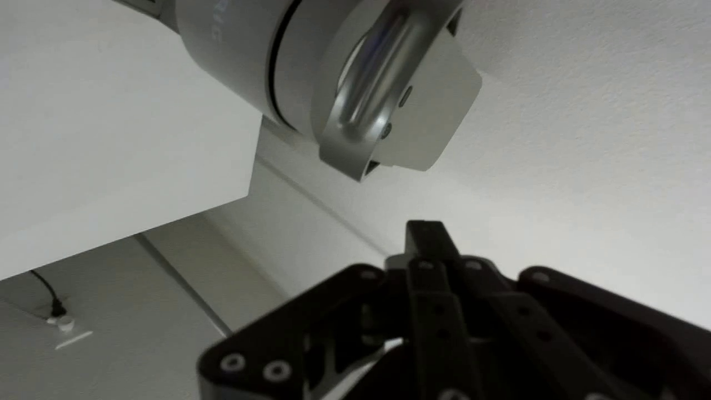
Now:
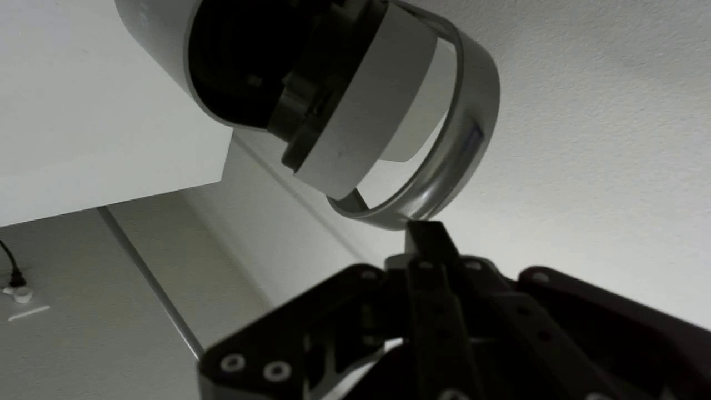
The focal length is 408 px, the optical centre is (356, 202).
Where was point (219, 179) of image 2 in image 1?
[246, 194]
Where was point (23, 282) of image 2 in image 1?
[64, 311]
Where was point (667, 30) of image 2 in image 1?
[667, 14]
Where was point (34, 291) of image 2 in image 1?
[76, 319]
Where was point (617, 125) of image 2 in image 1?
[627, 107]
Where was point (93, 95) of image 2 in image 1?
[134, 130]
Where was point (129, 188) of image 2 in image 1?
[168, 212]
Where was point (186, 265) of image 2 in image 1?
[215, 279]
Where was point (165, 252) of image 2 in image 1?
[192, 269]
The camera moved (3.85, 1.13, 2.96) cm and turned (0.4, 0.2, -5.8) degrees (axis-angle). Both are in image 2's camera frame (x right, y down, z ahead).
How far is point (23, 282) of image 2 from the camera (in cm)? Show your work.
In image 1: (64, 311)
Lens distortion: small
Corrected for the turn = (64, 311) rotated by (-0.4, -0.2, 5.8) degrees = (52, 284)
Parallax in x = 52 - 23 = 29 px
Pixels from centre = 52 - 356 = -304 px
Depth = (focal length · move right - pixels from centre · move ahead) / parallax = (408 · 3.85 - (-304) · 2.96) / 29 = (1570.8 - (-899.84)) / 29 = 2470.64 / 29 = 85.2 cm
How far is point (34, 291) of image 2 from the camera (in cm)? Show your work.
In image 1: (76, 319)
Lens distortion: small
Corrected for the turn = (76, 319) rotated by (-0.4, -0.2, 5.8) degrees = (63, 293)
Parallax in x = 63 - 34 = 29 px
Pixels from centre = 63 - 356 = -293 px
Depth = (focal length · move right - pixels from centre · move ahead) / parallax = (408 · 3.85 - (-293) · 2.96) / 29 = (1570.8 - (-867.28)) / 29 = 2438.08 / 29 = 84.1 cm
